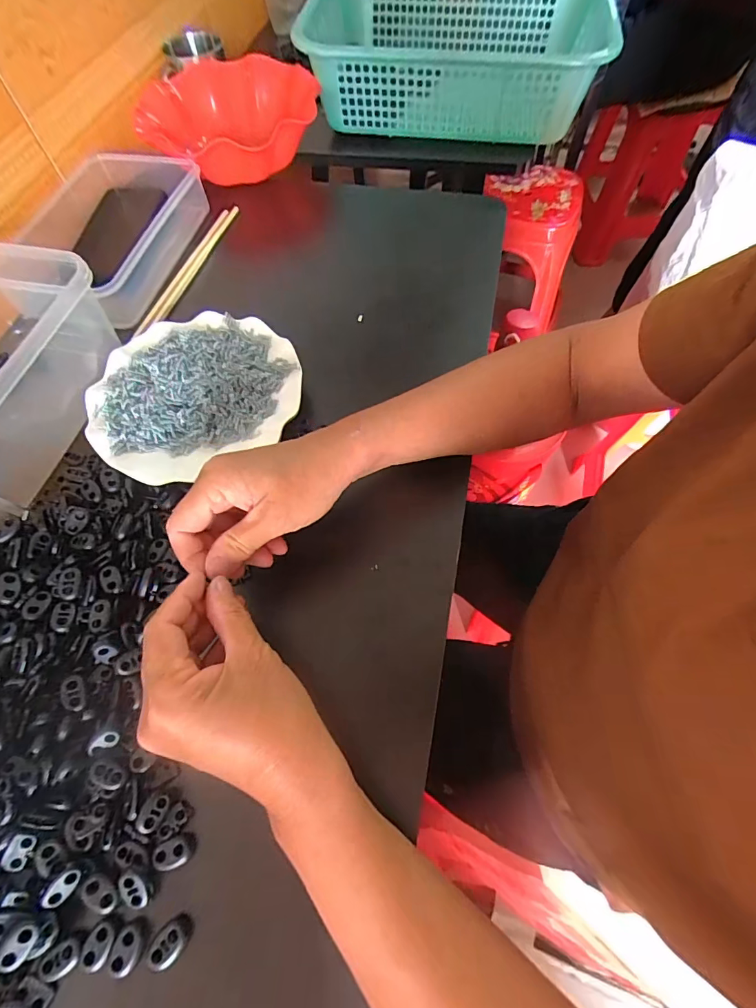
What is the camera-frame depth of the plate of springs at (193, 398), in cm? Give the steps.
Edges: (84, 398), (301, 398)
Real size parallel to the image plane ≈ 19.6 cm
Size in the image = 301 − 84 = 217 px
Focal length ≈ 440 px
Depth = focal length × real size ÷ size in the image = 440 × 19.6 ÷ 217 = 39.7 cm
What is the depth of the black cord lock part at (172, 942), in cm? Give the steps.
Edges: (188, 914), (151, 970)
Real size parallel to the image plane ≈ 3.6 cm
Size in the image = √((188 − 151)² + (970 − 914)²) = 67 px
Depth = focal length × real size ÷ size in the image = 440 × 3.6 ÷ 67 = 23.6 cm
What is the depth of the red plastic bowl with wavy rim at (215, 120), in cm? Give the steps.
Edges: (133, 118), (316, 117)
Real size parallel to the image plane ≈ 24.6 cm
Size in the image = √((316 − 133)² + (118 − 117)²) = 183 px
Depth = focal length × real size ÷ size in the image = 440 × 24.6 ÷ 183 = 59.1 cm
